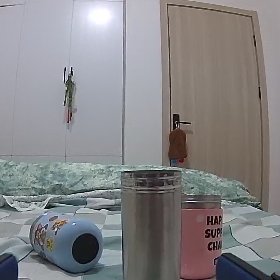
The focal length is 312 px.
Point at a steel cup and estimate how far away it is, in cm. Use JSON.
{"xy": [151, 241], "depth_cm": 29.6}
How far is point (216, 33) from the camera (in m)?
2.377
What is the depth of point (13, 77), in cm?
232.6
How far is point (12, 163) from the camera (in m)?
1.359
